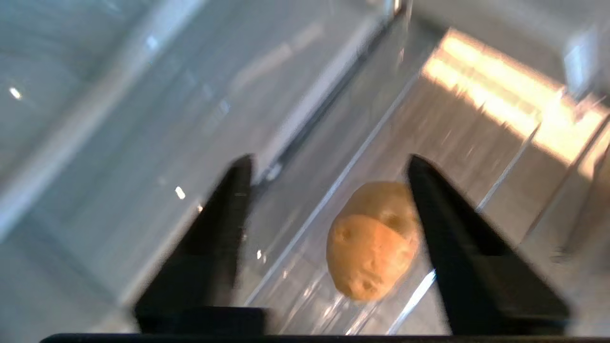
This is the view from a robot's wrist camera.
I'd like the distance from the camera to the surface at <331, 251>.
21.3cm

